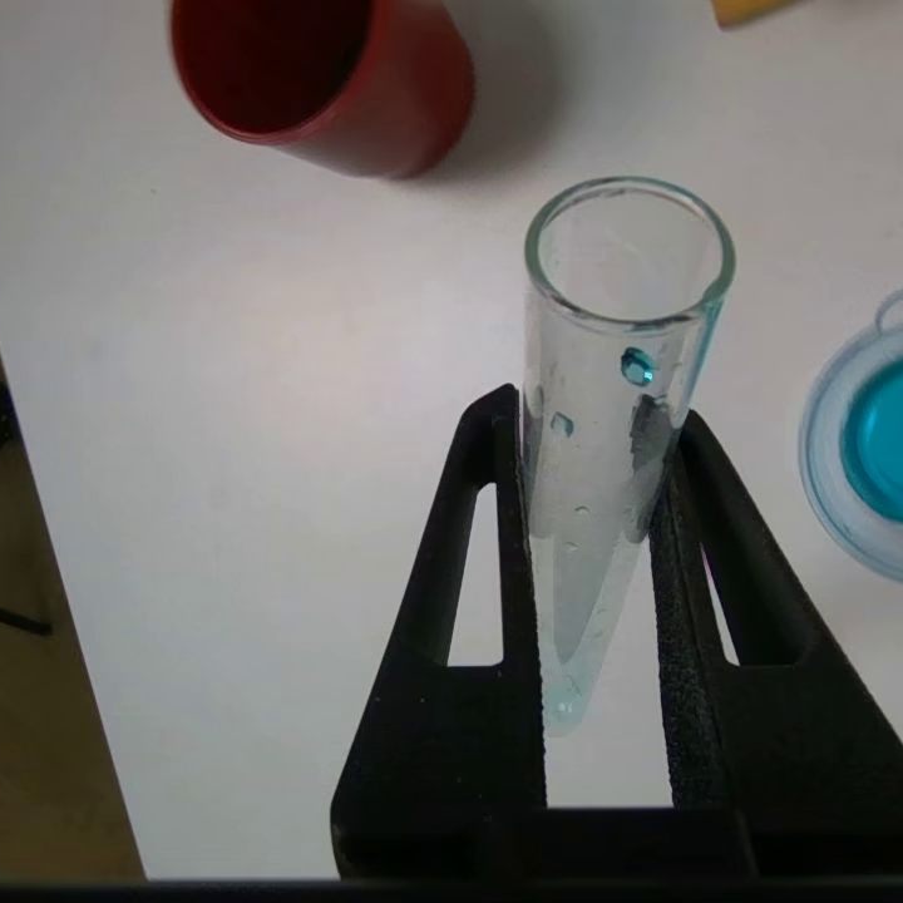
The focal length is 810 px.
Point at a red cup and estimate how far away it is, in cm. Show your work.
Location: (279, 58)
Opposite edges: (184, 89), (472, 89)
Size in the image = 472 - 184 = 288 px
Actual size: about 10.7 cm
Distance from the camera = focal length * actual size / size in the image = 810 * 10.7 / 288 = 30.1 cm
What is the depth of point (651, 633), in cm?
32.7
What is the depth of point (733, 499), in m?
0.106
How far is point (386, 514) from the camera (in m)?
0.364
